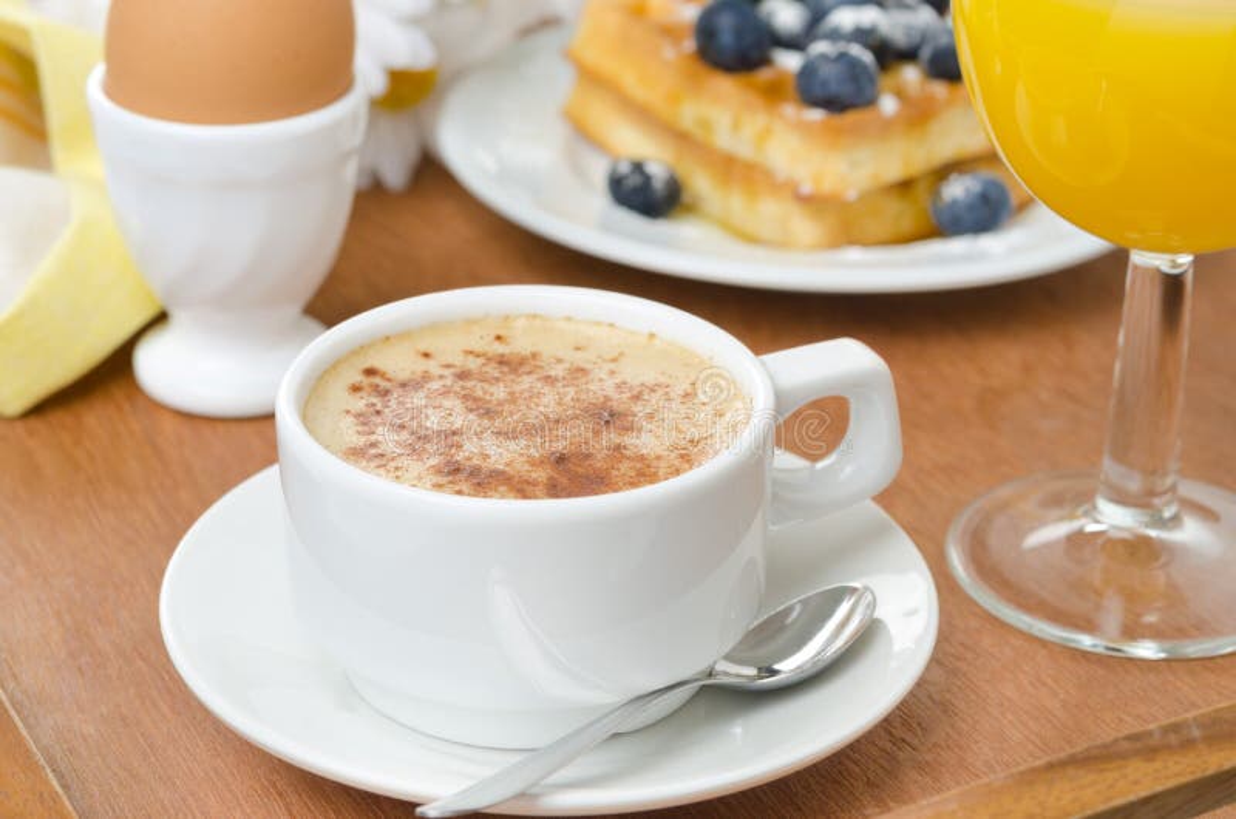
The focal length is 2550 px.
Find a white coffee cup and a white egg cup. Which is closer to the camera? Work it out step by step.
White coffee cup: pixel (572, 560), depth: about 43.2 cm
White egg cup: pixel (229, 241), depth: about 57.7 cm
Comparison: 43.2 < 57.7
Closer to the camera: white coffee cup
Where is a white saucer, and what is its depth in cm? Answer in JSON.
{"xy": [623, 770], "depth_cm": 44.2}
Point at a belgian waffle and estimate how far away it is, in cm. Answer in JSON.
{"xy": [756, 184], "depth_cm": 66.4}
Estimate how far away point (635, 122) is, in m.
0.711
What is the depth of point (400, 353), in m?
0.491
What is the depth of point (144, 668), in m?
0.493
